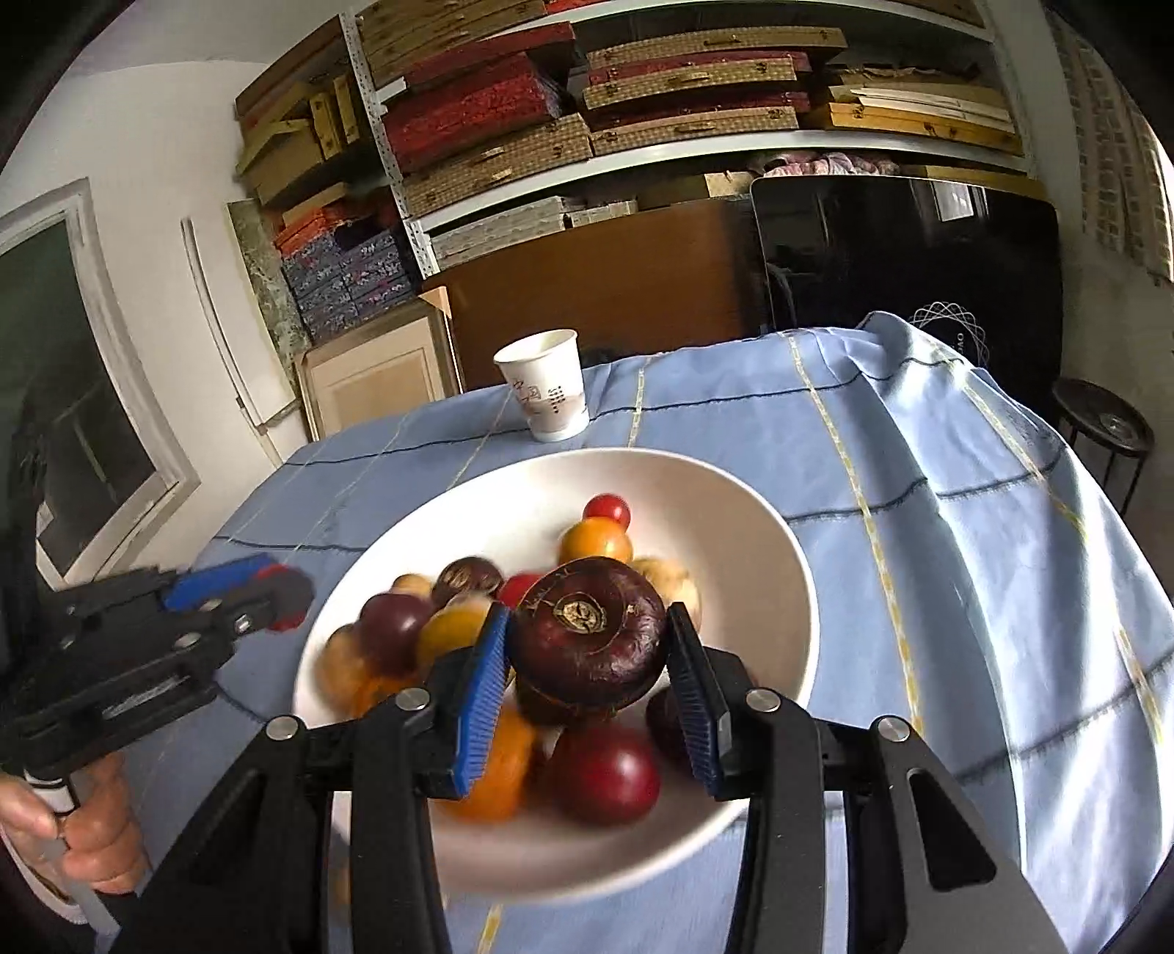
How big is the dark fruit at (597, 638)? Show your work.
Physical size ~ 4.0 cm
Endpoints: (527, 592), (656, 677)
Size in the image = sqrt((656 - 527)**2 + (677 - 592)**2) = 154 px
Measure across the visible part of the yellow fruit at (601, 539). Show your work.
Physical size ~ 3.3 cm
Endpoints: (561, 541), (629, 539)
Size in the image = sqrt((629 - 561)**2 + (541 - 539)**2) = 68 px
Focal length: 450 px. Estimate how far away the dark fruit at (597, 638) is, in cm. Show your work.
Distance = focal length * physical size / size in the image = 450 * 4.0 / 154 = 11.7 cm
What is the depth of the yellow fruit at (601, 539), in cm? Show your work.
Distance = focal length * physical size / size in the image = 450 * 3.3 / 68 = 21.8 cm
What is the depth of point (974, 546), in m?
0.181
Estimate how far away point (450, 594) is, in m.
0.229
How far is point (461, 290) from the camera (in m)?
1.167
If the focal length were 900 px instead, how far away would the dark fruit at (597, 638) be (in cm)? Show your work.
Distance = focal length * physical size / size in the image = 900 * 4.0 / 154 = 23.4 cm
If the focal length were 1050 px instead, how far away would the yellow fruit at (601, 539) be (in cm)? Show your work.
Distance = focal length * physical size / size in the image = 1050 * 3.3 / 68 = 51.0 cm
